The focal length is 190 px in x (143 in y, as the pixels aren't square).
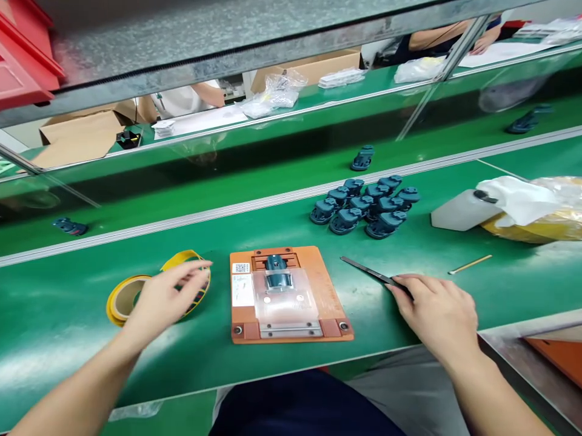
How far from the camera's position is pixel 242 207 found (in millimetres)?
461

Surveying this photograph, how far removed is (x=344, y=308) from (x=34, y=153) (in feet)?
5.794

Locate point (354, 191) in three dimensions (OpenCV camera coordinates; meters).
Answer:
(0.135, -0.080, 0.482)

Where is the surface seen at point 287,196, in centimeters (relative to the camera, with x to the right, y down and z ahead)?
(-1.2, -7.1, 49.9)

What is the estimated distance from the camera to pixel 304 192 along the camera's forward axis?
0.516 m

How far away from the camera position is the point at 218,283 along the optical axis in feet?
1.203

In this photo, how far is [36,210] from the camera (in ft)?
2.729

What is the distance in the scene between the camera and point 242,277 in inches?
14.65

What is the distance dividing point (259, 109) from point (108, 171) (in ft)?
2.810

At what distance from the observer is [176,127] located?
81.1 centimetres

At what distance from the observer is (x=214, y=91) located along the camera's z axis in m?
0.871

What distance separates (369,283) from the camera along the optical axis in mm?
401

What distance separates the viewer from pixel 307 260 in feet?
1.304

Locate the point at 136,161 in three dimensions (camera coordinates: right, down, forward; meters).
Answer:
(-0.765, -0.383, 0.789)
